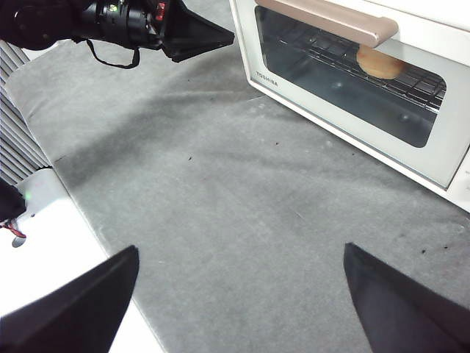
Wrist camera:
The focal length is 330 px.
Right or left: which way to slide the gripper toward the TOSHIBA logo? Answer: Right
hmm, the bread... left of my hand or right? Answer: Right
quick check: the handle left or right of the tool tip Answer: Right
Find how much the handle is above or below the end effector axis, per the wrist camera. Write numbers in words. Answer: Eight centimetres up
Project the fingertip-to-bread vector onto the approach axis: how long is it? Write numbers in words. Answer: Twenty-five centimetres
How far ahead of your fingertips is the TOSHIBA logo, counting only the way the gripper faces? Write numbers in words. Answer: Thirty-seven centimetres
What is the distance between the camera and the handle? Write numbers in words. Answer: Twenty-five centimetres
